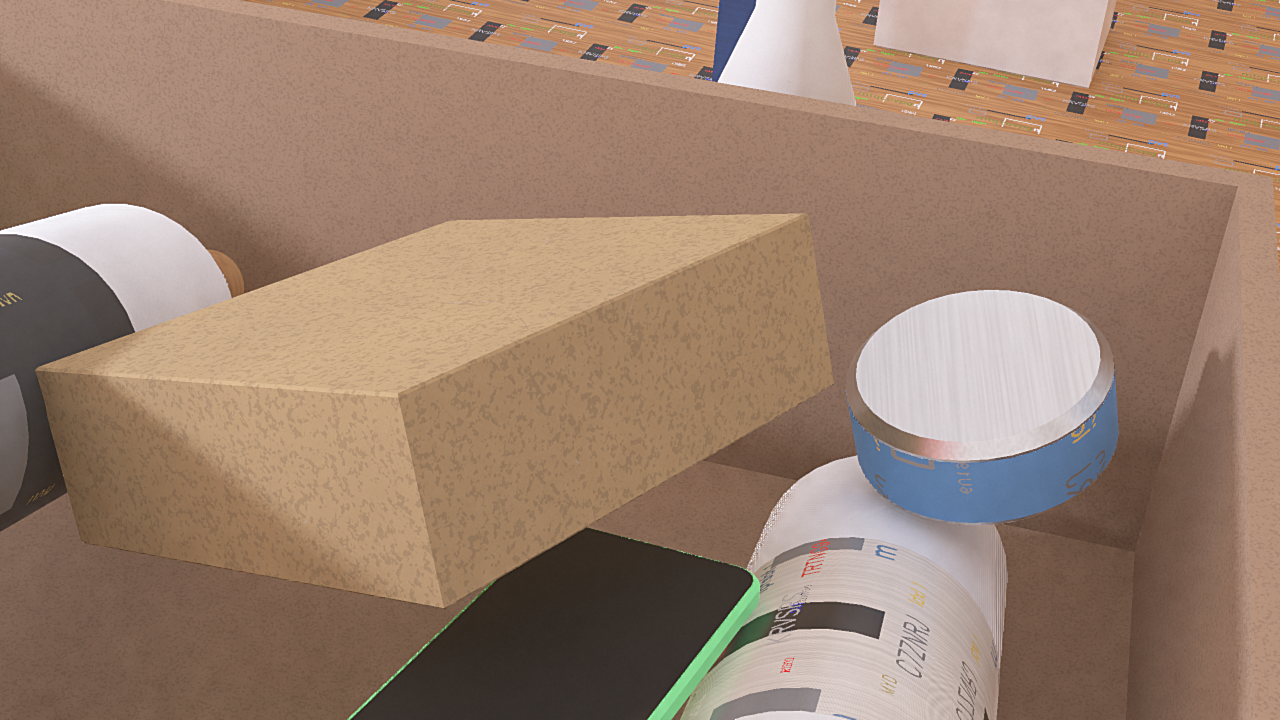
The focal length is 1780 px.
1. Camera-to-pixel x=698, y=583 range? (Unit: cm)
52
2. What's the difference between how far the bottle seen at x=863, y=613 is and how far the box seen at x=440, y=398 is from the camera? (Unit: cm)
7
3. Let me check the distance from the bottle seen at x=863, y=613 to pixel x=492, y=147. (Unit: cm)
28
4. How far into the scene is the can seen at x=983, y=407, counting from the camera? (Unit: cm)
55
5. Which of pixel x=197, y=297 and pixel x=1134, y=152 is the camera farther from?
pixel x=1134, y=152
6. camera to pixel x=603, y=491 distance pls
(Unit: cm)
47
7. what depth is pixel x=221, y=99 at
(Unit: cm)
72
